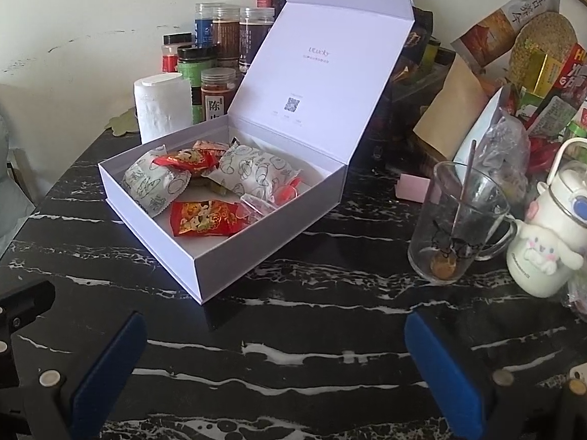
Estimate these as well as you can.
Would someone who claims the red snack packet near (192, 218) lies right of the image centre be mistaken? -> yes
After a top-bottom mirror of this image, would the white cartoon bottle near (541, 252) sit in the right or left half? -> right
Would the left-right distance between the red snack packet near (192, 218) and the white cartoon bottle near (541, 252) start shrinking if the red snack packet near (192, 218) rolled toward the left of the picture? -> no
